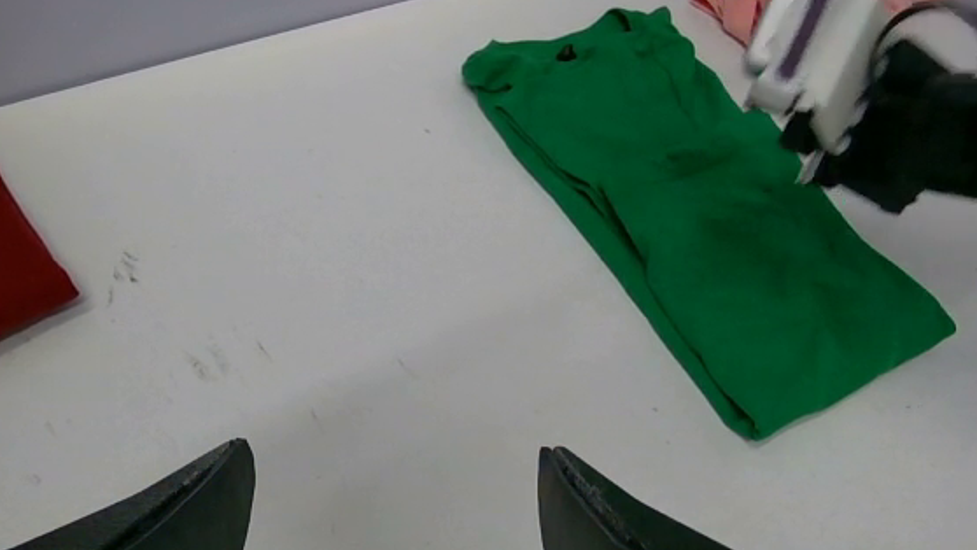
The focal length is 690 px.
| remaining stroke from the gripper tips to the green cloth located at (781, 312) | 255 millimeters |
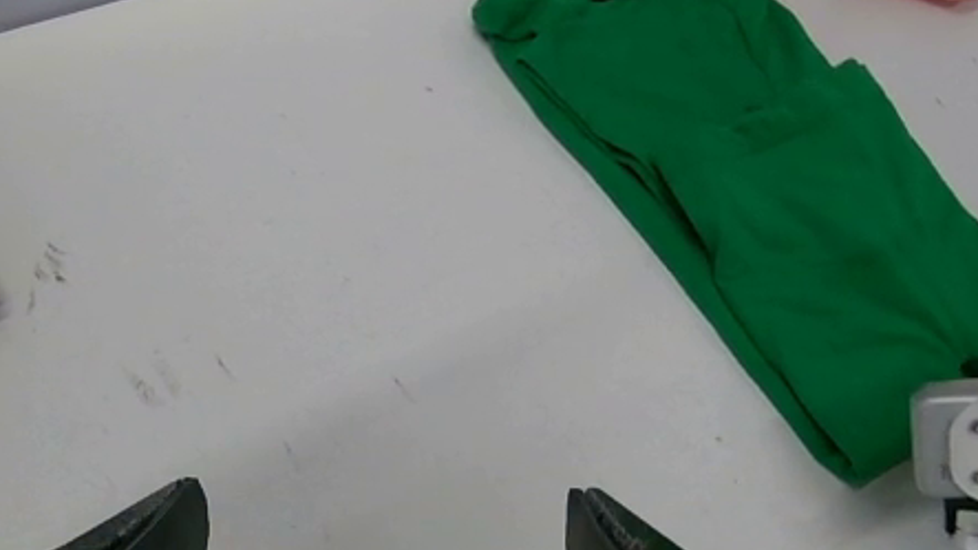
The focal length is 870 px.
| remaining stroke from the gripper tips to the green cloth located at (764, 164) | 343 millimeters |
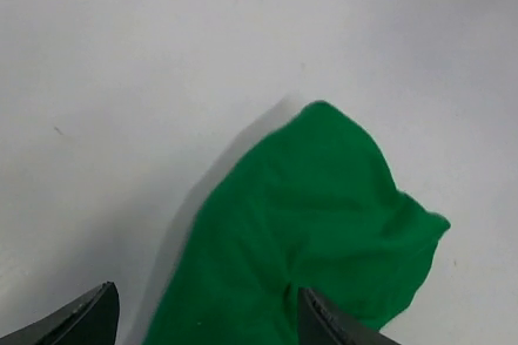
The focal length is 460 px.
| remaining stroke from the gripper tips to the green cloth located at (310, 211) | 108 millimeters |
